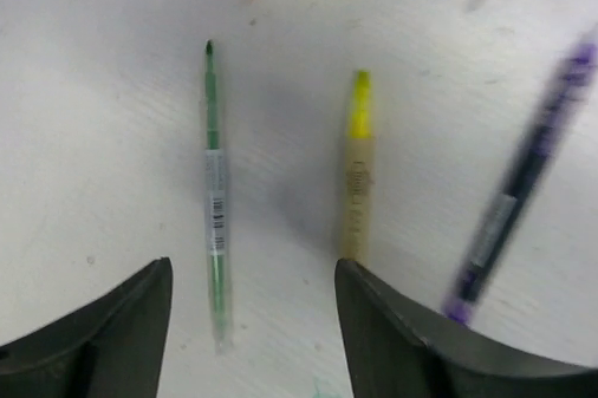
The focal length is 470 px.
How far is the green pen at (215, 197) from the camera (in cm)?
22.2
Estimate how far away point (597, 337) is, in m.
0.18
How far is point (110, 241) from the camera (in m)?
0.23
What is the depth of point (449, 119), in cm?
17.8
